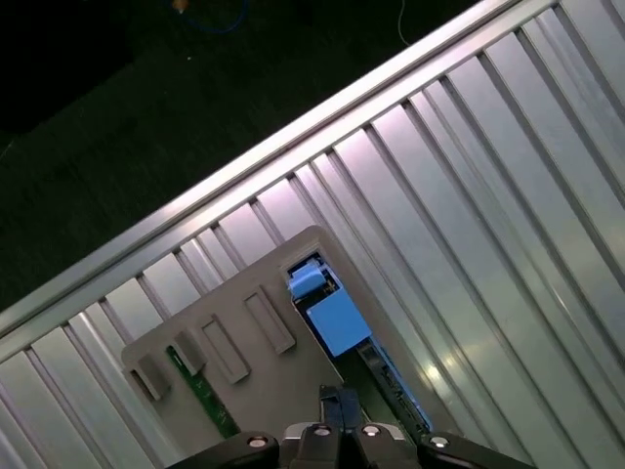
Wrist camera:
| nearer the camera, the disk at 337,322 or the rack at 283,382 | disk |
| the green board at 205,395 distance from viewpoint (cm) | 31.6 |
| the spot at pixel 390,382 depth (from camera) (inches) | 7.4 |
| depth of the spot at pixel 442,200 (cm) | 33.9 |
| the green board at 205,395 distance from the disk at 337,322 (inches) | 7.5 |
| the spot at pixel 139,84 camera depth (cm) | 111.2 |
